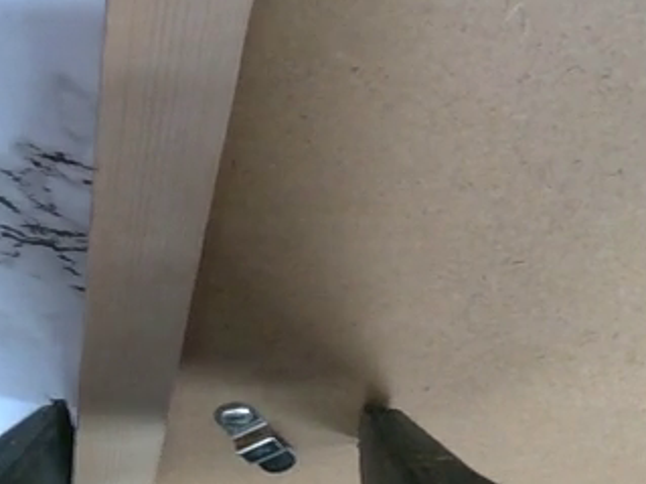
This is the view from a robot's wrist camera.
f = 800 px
camera to the metal clip at (x=256, y=436) distance pls
A) 0.072 m
B) 0.715 m
C) 0.332 m
D) 0.155 m
=> D
Checking: how far is the surface at (x=197, y=256) from my camera right now?
A) 0.113 m
B) 0.242 m
C) 0.053 m
=> A
Find the real distance, not the image one, between the surface at (x=140, y=401) and the metal clip at (x=256, y=436).
A) 0.031 m
B) 0.018 m
C) 0.054 m
=> A
Compute the depth of the board at (x=576, y=136) in camera coordinates.
A) 0.169 m
B) 0.118 m
C) 0.348 m
D) 0.243 m
=> B
The surface at (x=140, y=401) vs the surface at (x=221, y=17): how much deeper into the scene is the first?
A) 0.058 m
B) 0.084 m
C) 0.120 m
D) 0.040 m
=> D
